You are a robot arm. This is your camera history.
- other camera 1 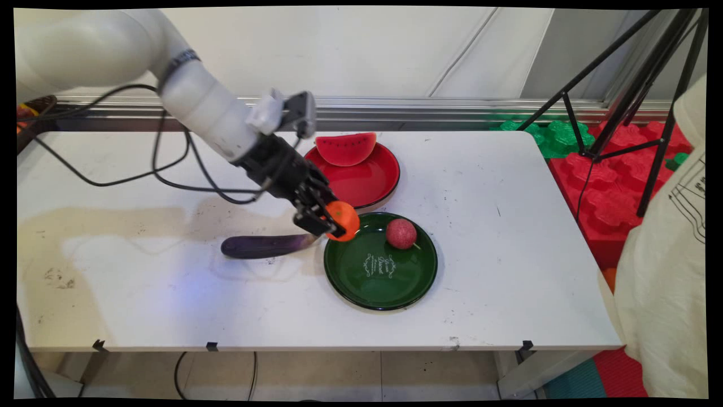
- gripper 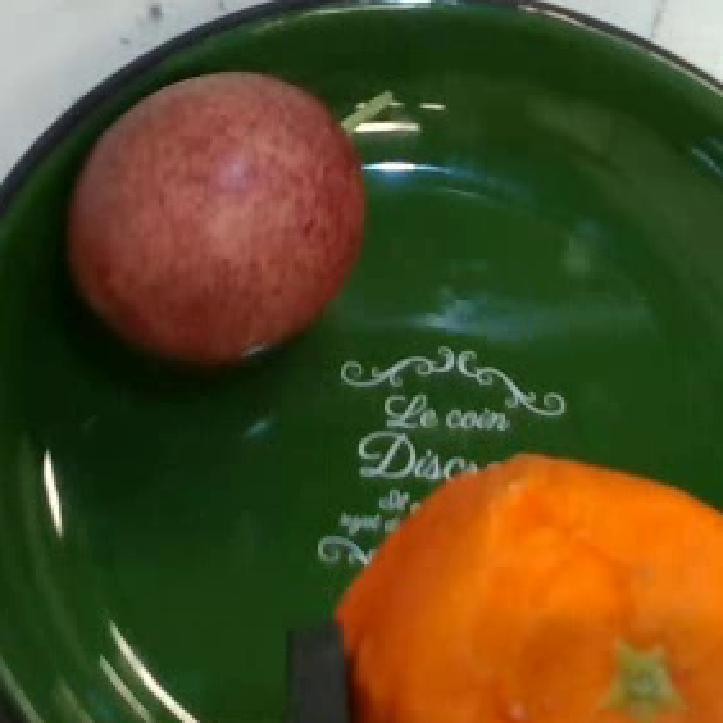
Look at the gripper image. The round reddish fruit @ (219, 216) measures 6 centimetres across.
